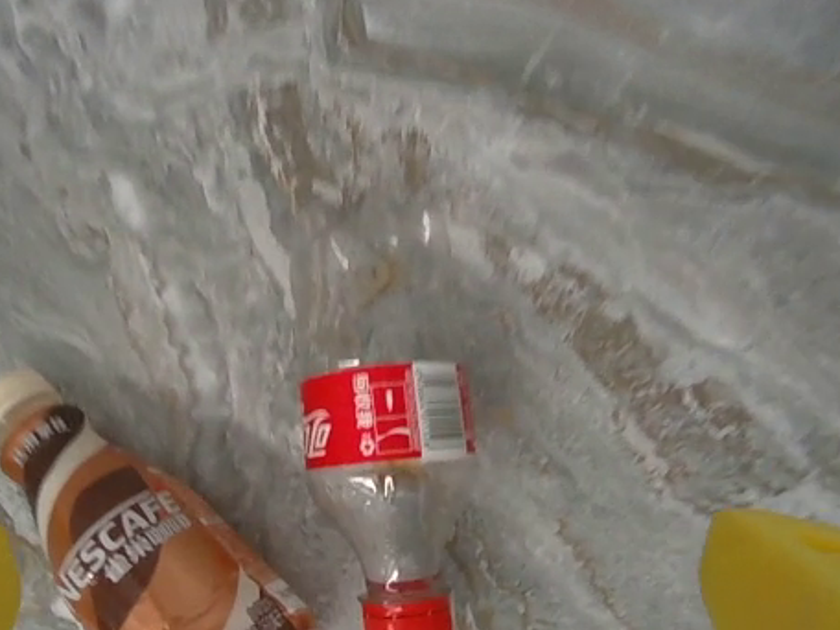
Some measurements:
**Distance and direction, both horizontal and vertical, from the gripper's aim to the bottle at (194, 621) (centimeters)?**
Move 5.0 centimeters left and 12.4 centimeters down to align with the bottle at (194, 621).

**Tell me how far into the scene the bottle at (194, 621) sits, measured from the camera. I need it in centimeters.**
Looks like 22.7 centimeters.

